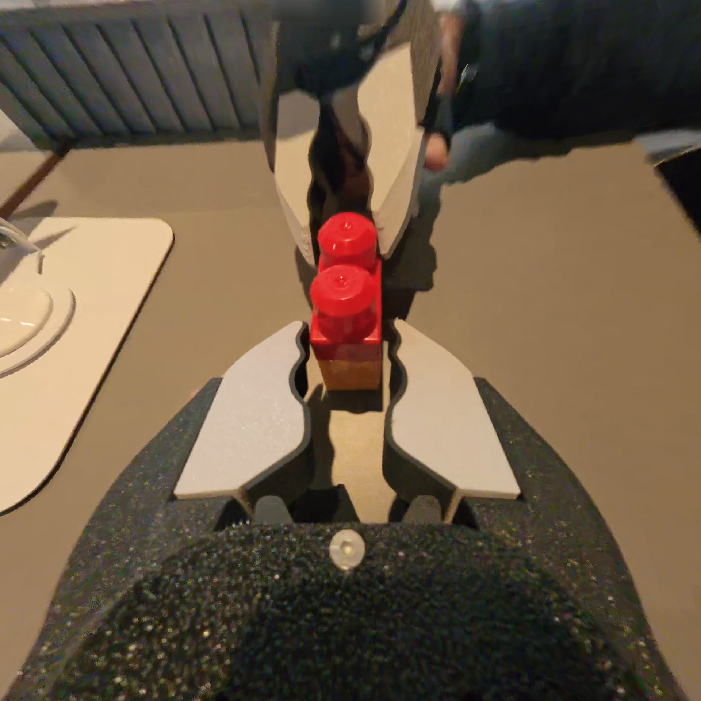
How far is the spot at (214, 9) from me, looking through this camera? 9.5 inches
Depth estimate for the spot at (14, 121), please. 12.9 inches
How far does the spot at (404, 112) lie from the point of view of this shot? 5.3 inches
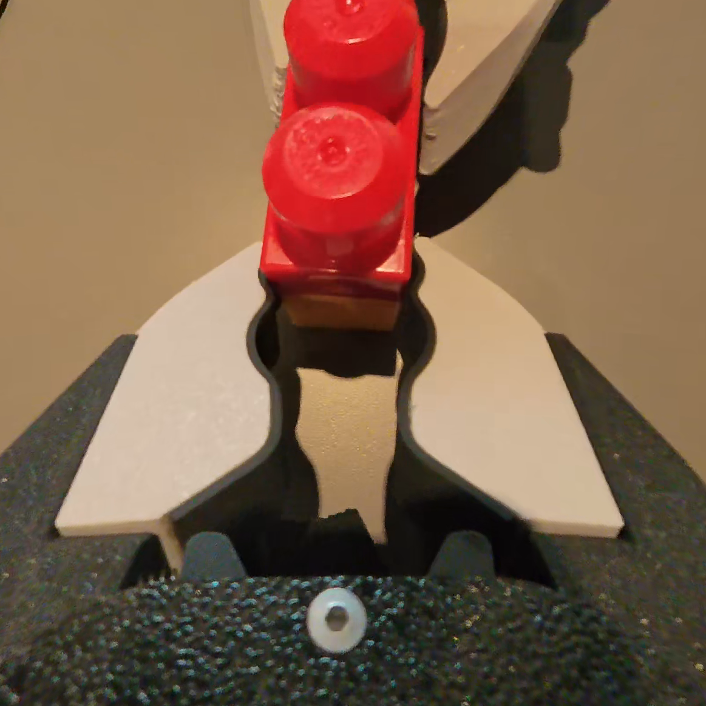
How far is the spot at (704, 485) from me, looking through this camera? 2.7 inches
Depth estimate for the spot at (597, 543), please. 2.5 inches
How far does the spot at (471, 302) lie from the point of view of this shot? 4.0 inches
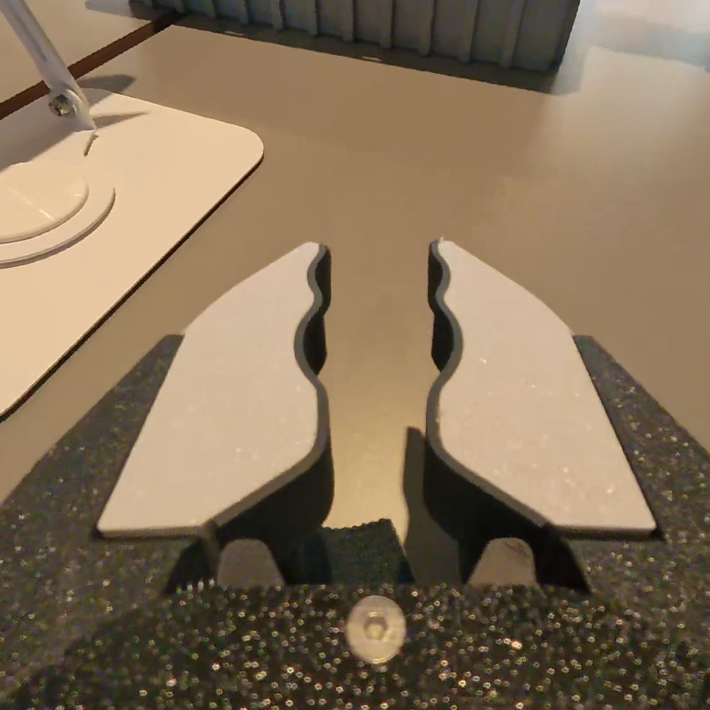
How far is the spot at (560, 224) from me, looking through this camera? 10.0 inches
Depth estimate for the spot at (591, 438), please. 2.9 inches
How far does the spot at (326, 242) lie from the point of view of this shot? 9.8 inches
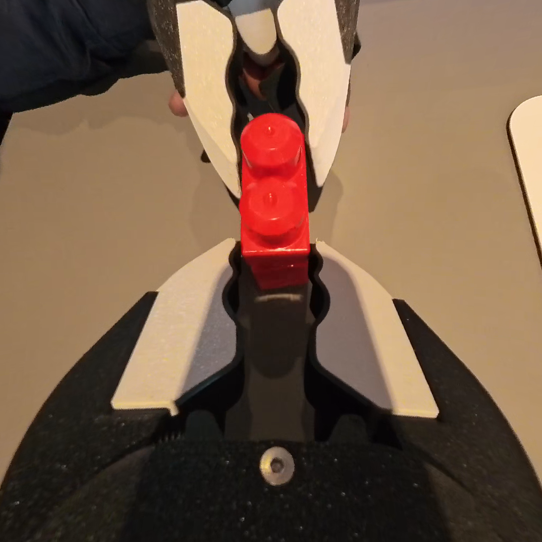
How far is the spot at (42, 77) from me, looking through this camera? 9.7 inches
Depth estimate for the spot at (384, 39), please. 9.4 inches
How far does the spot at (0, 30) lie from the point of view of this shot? 8.6 inches
